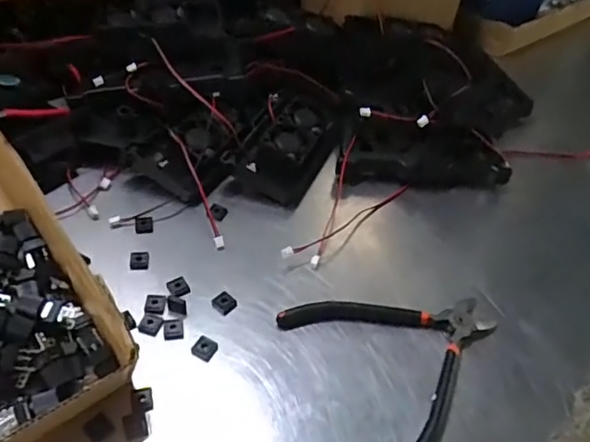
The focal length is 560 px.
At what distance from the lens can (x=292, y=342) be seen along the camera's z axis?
1.251 ft

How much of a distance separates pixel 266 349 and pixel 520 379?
6.74 inches

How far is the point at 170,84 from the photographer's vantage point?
492 mm

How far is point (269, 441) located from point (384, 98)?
13.16 inches

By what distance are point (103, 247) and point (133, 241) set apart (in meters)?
0.022

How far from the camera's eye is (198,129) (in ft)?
1.592

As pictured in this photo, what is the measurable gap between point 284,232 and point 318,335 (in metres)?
0.104

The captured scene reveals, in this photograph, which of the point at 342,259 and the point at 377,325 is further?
the point at 342,259

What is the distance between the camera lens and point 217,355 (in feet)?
1.222

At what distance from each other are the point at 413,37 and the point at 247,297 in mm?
342

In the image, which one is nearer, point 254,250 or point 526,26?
point 254,250

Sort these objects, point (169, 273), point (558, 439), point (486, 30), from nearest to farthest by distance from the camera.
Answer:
point (558, 439)
point (169, 273)
point (486, 30)

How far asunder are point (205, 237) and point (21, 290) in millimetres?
137

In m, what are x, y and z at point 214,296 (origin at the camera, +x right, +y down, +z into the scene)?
(-0.057, 0.053, 0.401)

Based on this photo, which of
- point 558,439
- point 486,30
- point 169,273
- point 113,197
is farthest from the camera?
point 486,30

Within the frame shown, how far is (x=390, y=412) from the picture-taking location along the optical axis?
35.4 centimetres

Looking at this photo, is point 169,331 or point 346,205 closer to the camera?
point 169,331

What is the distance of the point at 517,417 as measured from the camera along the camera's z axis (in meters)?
0.358

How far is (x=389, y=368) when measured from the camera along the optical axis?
0.375m

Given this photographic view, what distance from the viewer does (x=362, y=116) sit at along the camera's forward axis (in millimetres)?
500

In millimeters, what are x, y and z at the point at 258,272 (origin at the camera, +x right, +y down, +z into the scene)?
(-27, 39, 423)

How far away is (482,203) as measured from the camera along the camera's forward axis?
0.518 meters

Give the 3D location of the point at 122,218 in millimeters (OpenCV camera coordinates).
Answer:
(-136, -2, 445)
